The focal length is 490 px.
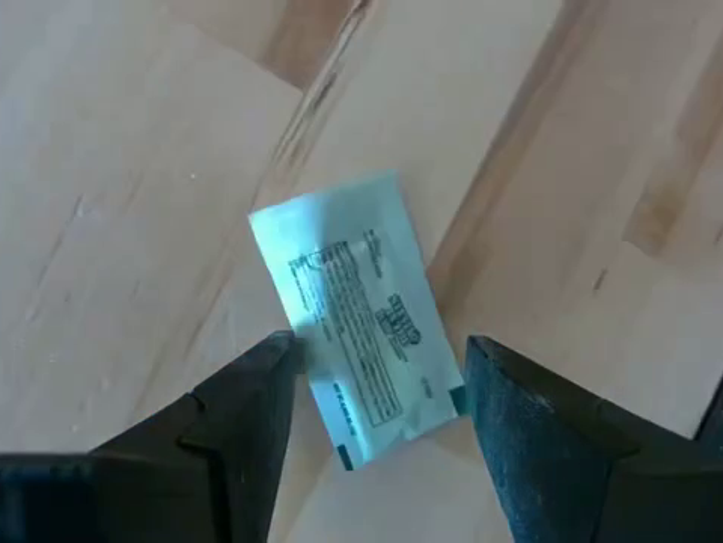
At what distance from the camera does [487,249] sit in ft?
0.362

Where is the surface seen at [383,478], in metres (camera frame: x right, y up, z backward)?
(0.005, -0.046, -0.108)

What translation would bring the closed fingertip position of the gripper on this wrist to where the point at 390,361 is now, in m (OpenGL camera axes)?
(0.000, 0.001, 0.006)

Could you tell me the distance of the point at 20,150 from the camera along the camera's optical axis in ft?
0.277

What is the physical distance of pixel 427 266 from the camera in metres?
0.107

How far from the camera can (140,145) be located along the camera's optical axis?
9.0 centimetres

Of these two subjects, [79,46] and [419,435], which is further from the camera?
[419,435]

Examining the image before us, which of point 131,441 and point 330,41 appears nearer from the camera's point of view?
point 131,441

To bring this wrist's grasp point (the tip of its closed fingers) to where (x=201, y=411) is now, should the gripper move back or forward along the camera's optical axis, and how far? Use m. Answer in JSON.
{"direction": "back", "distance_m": 0.041}

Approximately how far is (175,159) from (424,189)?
5.1 cm

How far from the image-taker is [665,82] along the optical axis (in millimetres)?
119

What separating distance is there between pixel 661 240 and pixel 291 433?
10.1 centimetres

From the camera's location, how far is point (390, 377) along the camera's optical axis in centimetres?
10.3

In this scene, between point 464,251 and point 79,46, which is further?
point 464,251

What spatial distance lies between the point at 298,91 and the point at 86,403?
0.241 feet

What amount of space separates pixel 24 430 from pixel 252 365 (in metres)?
0.046

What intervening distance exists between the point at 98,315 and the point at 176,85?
0.046 metres

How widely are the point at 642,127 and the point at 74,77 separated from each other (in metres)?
0.123

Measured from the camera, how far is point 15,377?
0.087 metres

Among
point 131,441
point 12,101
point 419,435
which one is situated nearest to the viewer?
point 131,441

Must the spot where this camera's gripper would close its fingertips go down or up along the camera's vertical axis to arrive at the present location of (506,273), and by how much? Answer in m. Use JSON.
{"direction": "up", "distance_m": 0.020}

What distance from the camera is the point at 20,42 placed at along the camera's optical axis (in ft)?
0.273

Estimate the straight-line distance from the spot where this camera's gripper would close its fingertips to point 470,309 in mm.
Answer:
22

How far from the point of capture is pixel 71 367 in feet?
0.294

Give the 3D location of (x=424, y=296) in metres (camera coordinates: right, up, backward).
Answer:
(0.013, -0.005, -0.105)

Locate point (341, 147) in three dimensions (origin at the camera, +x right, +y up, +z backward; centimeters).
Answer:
(-0.4, 2.5, -10.0)

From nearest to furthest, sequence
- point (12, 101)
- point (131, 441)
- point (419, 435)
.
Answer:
point (131, 441) < point (12, 101) < point (419, 435)
